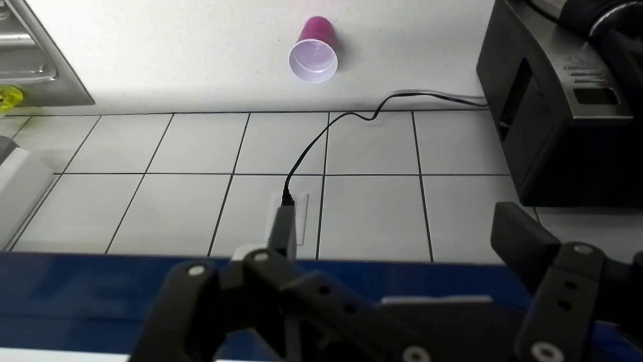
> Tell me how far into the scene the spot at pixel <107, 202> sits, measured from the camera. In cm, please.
~77.5 cm
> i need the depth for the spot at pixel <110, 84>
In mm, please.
~889 mm
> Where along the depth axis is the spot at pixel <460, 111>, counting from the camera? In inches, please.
~35.0 in
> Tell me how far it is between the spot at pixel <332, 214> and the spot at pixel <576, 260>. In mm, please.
~622 mm
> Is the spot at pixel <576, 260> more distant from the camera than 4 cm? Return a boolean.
True
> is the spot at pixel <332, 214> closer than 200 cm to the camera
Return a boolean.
True
